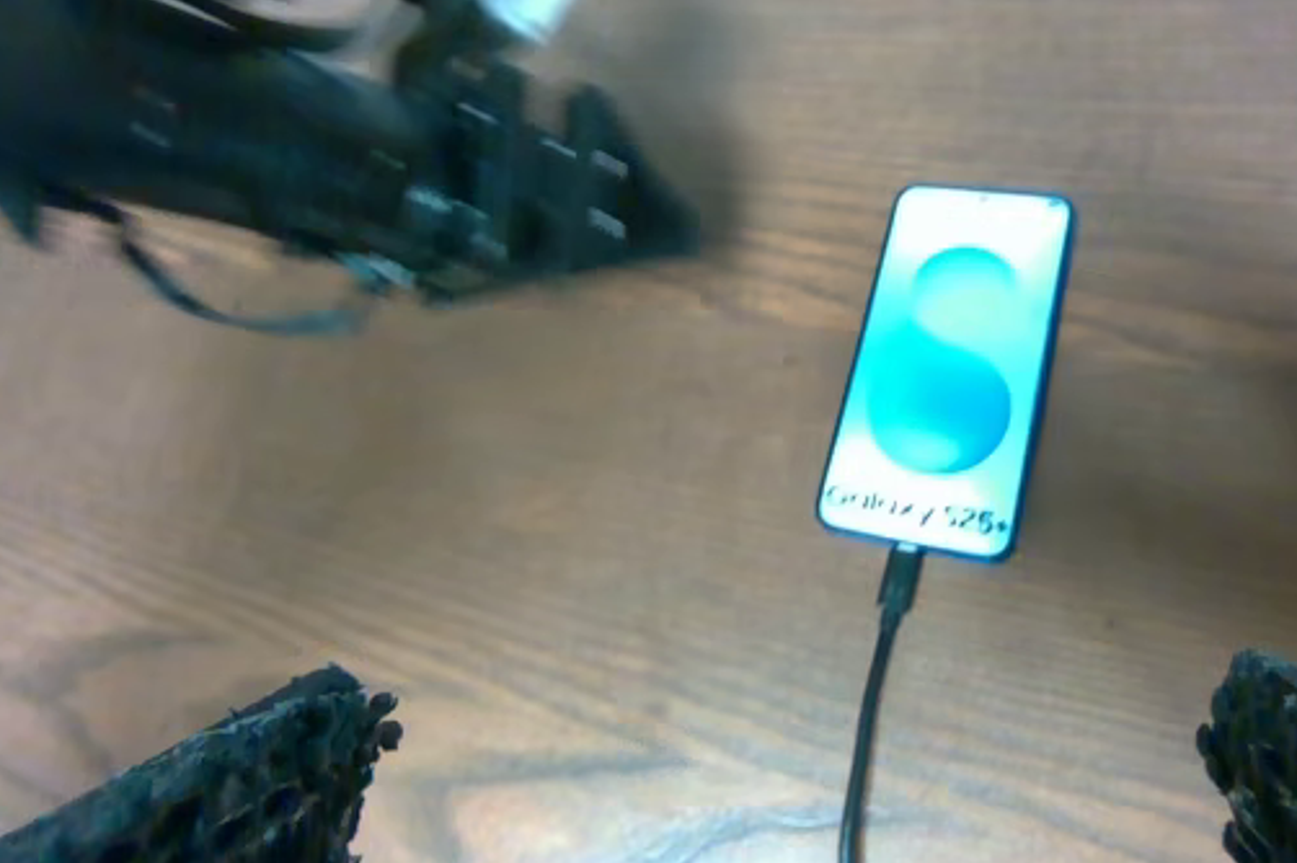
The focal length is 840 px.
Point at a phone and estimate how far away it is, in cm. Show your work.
Location: (952, 365)
Edge pixels: (860, 346), (1044, 383)
Span in the image = √((1044 − 860)² + (383 − 346)²) = 188 px
Real span ≈ 7.4 cm
Depth = focal length × real span ÷ span in the image = 840 × 7.4 ÷ 188 = 33.1 cm
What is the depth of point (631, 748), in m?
0.31
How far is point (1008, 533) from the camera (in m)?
0.30
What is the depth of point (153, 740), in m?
0.36
